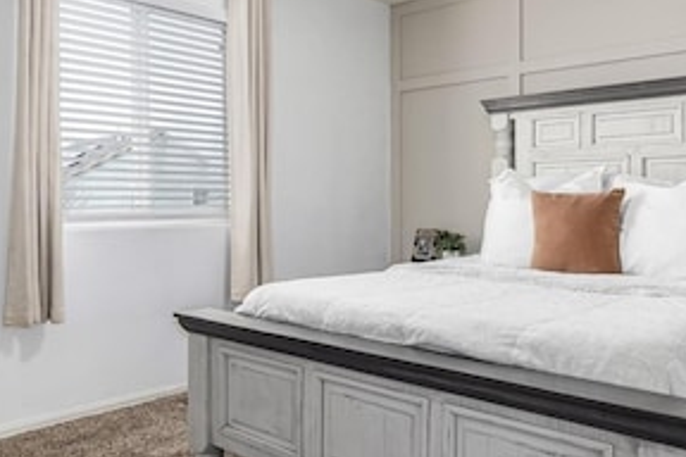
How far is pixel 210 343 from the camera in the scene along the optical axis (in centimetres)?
255

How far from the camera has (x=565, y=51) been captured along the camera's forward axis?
4.12 m

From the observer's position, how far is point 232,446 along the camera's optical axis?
8.07 feet

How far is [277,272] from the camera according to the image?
4.30 m

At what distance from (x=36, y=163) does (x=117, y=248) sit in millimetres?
630

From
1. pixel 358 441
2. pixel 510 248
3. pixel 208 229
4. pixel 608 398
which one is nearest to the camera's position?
pixel 608 398

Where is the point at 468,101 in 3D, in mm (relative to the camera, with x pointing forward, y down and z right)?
(4659, -876, 859)

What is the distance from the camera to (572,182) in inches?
137

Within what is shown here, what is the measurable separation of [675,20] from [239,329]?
9.66 feet

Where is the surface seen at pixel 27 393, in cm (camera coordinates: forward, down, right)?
(320, 74, -142)

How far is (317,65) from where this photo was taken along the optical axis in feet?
14.8

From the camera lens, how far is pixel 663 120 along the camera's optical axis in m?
3.62

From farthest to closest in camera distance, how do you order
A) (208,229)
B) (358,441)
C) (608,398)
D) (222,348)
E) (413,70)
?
(413,70) → (208,229) → (222,348) → (358,441) → (608,398)

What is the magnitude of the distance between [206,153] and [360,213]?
132cm

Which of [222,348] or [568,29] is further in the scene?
[568,29]

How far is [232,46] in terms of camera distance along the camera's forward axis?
3.94 metres

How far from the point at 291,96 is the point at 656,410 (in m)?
3.34

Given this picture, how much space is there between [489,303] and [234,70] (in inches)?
92.2

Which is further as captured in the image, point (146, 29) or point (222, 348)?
point (146, 29)

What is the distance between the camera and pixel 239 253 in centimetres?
394

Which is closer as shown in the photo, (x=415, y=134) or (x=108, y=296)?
(x=108, y=296)

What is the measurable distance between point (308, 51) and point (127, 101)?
133 cm

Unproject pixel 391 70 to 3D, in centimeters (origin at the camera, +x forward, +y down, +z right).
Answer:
(506, -118, 37)
